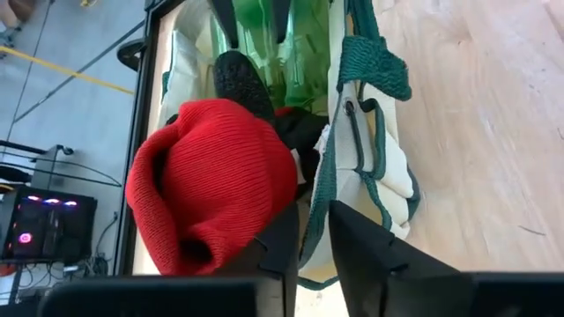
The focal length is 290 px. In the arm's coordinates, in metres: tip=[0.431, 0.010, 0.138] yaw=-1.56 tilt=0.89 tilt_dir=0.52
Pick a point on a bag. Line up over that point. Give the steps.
Bag: at (365, 179)
Where the gripper would land: (310, 211)
Offset right in the picture ≈ 0.014 m
Offset up in the picture ≈ 0.018 m
Picture right, in the arm's axes = (cos(yaw), sin(yaw)) = (cos(-1.56), sin(-1.56)) = (0.011, -1.000)
Picture up, in the arm's axes = (-sin(yaw), cos(yaw)) = (1.000, 0.011)
Move = offset right × picture right + offset up × picture up = 0.014 × (0.011, -1.000) + 0.018 × (1.000, 0.011) = (0.018, -0.014) m
Target = tip + move = (0.431, 0.010) + (0.018, -0.014) = (0.449, -0.004) m
Distance to move = √(0.018² + (-0.014)²) = 0.023 m
Lined up to begin with (within 0.02 m)? 0.023 ≥ 0.02, so no
